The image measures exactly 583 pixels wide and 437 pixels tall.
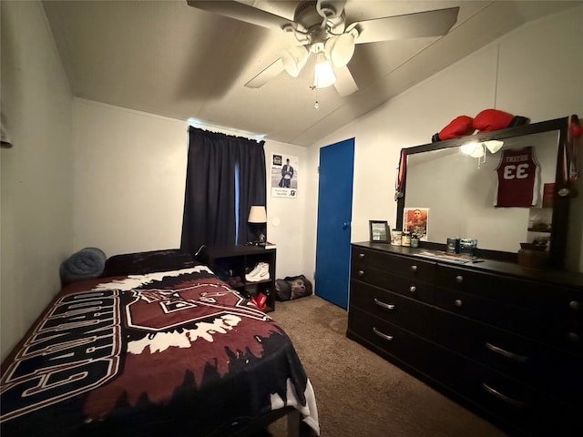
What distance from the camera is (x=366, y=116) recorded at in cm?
255

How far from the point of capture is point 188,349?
90 centimetres

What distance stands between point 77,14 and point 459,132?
2.70m

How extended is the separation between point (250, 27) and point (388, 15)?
89cm

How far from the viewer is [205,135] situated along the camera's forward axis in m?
2.60

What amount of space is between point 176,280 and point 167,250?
87cm

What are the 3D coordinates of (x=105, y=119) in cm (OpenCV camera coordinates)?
(-184, -97, 215)

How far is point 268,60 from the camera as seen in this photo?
1674 mm

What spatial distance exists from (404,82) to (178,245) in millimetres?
2919

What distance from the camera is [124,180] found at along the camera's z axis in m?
2.27

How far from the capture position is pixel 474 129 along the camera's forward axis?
1.73 m

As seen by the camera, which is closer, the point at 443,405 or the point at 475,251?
the point at 443,405

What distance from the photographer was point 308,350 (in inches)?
76.7

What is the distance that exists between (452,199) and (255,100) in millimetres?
2038

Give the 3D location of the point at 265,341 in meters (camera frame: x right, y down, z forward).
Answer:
(-0.12, 0.56, 1.00)

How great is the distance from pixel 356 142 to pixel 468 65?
3.75ft

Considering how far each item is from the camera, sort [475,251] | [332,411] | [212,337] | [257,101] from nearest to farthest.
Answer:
[212,337], [332,411], [475,251], [257,101]

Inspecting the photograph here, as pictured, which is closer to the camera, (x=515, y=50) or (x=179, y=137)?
(x=515, y=50)

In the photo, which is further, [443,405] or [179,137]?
[179,137]

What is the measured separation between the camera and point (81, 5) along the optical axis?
125cm

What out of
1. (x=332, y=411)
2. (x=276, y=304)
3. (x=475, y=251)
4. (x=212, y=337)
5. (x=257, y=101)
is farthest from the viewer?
(x=276, y=304)

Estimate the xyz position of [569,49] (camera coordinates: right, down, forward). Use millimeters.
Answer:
(1743, -1058, 1368)

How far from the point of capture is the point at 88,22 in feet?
4.40
